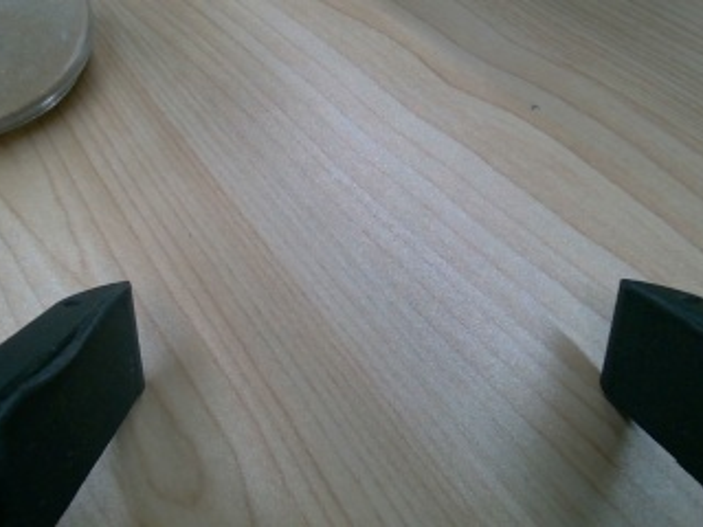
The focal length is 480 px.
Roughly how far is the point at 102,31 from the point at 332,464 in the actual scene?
0.192 m.
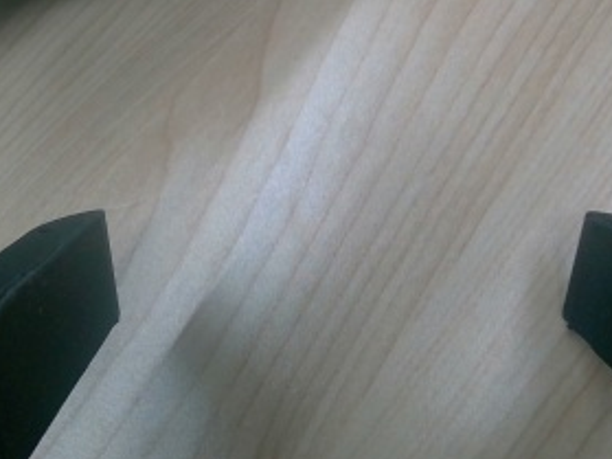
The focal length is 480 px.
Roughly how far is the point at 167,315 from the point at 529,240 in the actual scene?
0.116 m.
